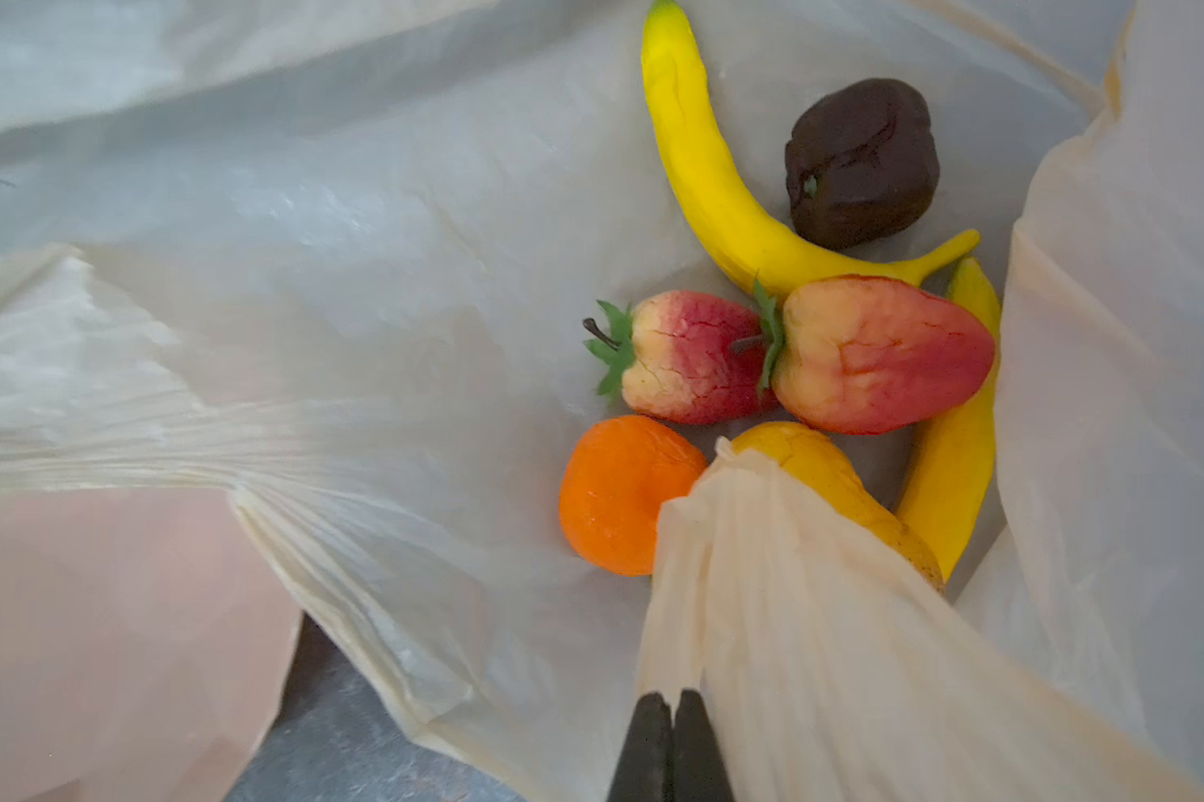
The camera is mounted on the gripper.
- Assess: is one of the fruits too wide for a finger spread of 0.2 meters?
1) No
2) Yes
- 1
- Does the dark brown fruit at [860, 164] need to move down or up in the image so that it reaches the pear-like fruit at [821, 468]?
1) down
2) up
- 1
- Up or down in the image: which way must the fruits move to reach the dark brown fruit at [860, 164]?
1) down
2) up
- 2
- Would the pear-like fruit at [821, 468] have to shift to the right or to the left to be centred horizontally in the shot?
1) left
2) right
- 1
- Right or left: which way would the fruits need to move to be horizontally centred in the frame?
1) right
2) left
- 2
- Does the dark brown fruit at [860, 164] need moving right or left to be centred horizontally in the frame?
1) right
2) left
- 2
